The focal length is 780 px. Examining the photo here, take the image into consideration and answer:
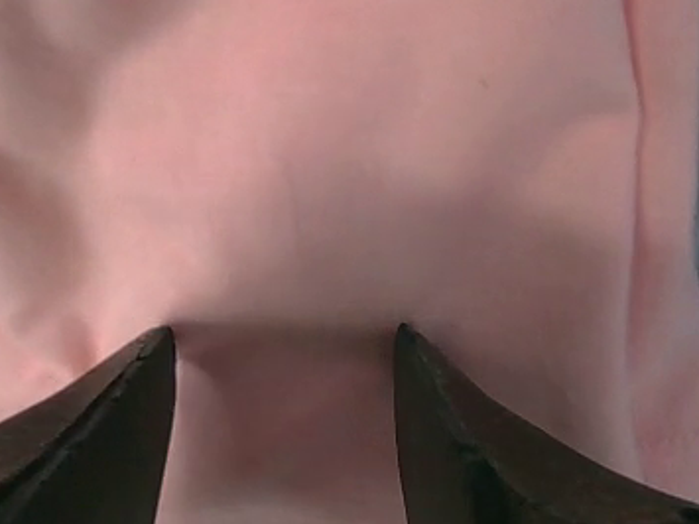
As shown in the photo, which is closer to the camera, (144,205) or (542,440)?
(542,440)

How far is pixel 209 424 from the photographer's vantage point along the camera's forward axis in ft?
0.518

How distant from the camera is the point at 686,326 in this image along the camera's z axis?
5.60 inches

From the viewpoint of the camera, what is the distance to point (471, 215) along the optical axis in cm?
13.7

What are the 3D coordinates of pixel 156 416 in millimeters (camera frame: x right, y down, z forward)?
(-33, 27, 132)

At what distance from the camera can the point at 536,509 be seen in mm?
67

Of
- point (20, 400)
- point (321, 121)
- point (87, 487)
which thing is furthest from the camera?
point (20, 400)

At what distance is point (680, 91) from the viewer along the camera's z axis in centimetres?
12.8

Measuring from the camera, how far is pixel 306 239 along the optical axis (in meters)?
0.140

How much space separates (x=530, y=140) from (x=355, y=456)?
0.234ft

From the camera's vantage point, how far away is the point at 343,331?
0.149 meters

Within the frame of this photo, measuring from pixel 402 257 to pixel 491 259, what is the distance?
0.051 ft

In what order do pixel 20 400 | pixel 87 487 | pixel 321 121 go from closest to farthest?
1. pixel 87 487
2. pixel 321 121
3. pixel 20 400

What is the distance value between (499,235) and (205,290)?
55 mm

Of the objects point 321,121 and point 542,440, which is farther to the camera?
point 321,121

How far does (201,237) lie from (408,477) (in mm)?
56

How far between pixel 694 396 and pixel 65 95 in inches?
5.10

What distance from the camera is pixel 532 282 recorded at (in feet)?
0.455

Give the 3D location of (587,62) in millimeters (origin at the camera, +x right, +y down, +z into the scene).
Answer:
(38, -32, 126)

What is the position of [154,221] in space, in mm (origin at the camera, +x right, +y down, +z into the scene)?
(-37, -8, 145)

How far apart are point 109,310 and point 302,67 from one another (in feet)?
0.204

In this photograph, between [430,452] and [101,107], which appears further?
[101,107]

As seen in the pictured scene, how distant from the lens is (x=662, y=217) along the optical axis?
13.5cm
